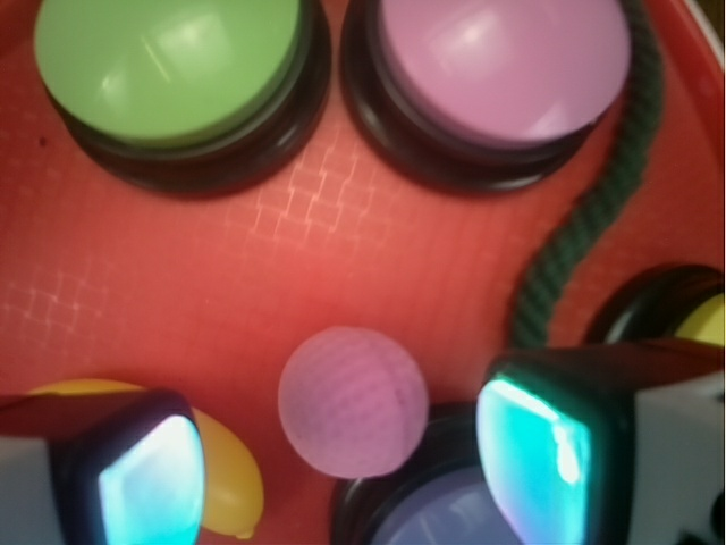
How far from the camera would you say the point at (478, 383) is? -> roughly 0.126 meters
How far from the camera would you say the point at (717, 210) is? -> roughly 0.134 meters
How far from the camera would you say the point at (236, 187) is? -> roughly 0.122 meters
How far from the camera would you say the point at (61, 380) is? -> roughly 0.120 meters
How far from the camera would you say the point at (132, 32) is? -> roughly 0.087 meters
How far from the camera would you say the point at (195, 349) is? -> roughly 0.122 meters
